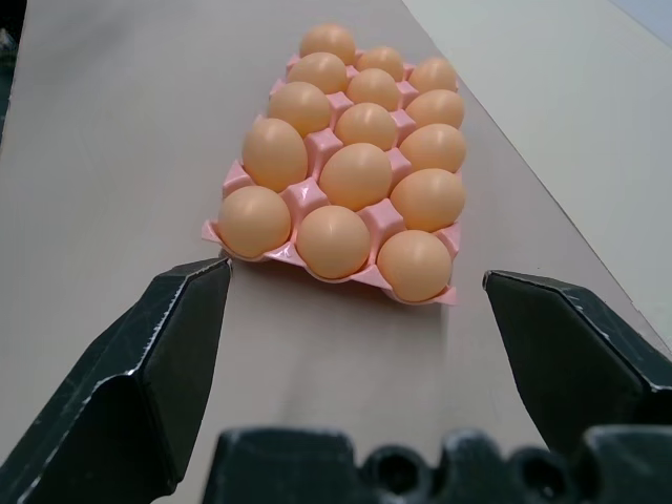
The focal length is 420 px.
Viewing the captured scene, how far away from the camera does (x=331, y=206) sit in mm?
221

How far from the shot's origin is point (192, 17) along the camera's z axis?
0.401m

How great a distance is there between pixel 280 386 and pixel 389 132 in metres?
0.168

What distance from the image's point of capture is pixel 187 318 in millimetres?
71

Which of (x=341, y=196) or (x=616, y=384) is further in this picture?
(x=341, y=196)

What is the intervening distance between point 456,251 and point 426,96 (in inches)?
5.18

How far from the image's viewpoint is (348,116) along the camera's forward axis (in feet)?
0.884

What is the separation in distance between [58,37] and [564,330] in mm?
430

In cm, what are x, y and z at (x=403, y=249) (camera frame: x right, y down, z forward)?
(3.6, 0.0, 21.3)

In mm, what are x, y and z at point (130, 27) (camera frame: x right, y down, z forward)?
(-182, -200, 373)

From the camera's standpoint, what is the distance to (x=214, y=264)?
9.3cm

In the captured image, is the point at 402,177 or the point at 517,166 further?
the point at 517,166

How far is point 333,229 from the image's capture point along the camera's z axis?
20.8 cm

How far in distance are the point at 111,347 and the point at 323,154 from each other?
0.212m

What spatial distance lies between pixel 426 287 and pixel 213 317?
139 millimetres

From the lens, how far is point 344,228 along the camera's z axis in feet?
0.687

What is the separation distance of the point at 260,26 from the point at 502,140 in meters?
0.257

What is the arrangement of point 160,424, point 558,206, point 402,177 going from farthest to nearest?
point 558,206 → point 402,177 → point 160,424

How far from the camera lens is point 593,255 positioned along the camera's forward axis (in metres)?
0.288

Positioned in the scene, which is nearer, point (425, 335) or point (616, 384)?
point (616, 384)

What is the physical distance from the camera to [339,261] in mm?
208

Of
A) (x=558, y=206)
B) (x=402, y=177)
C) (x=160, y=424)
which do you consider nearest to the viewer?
(x=160, y=424)

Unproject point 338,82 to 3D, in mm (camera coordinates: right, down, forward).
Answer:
(4, -120, 299)
